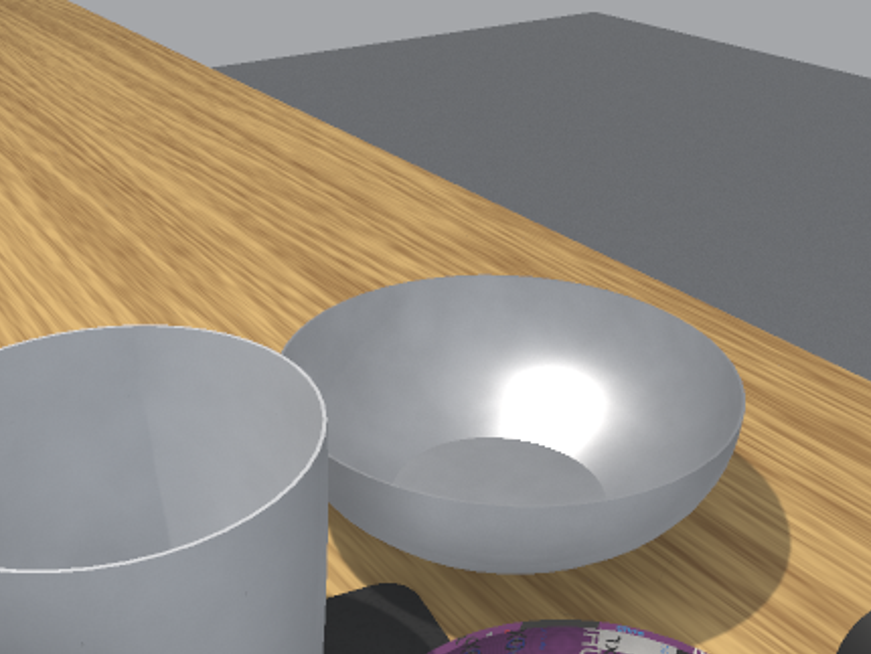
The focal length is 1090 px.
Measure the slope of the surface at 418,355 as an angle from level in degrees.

54°

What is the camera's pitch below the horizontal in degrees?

27°

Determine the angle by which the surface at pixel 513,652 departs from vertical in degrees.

13°

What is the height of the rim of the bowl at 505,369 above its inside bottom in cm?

6.4 centimetres

